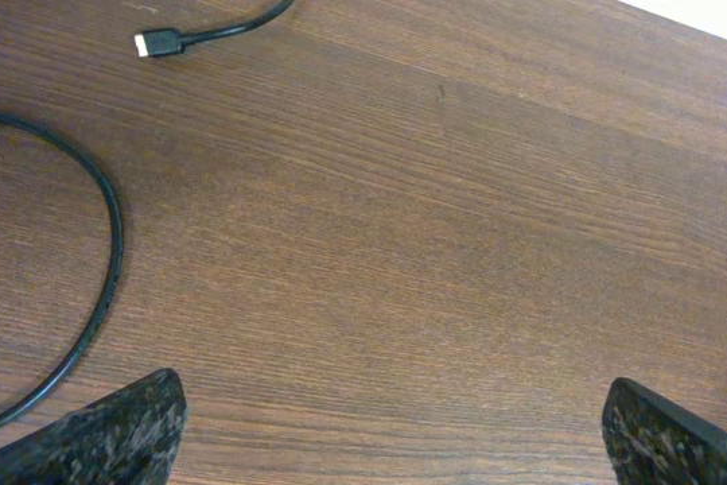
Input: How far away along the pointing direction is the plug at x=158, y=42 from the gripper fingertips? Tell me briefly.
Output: Approximately 22.8 cm.
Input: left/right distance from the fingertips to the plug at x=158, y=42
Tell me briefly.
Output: Estimate: 15.4 cm to the left.
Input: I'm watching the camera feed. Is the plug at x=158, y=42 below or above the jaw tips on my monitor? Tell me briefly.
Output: The plug at x=158, y=42 appears above the jaw tips in the picture.
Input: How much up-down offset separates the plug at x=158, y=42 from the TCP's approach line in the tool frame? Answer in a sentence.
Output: Move 6.6 cm up.
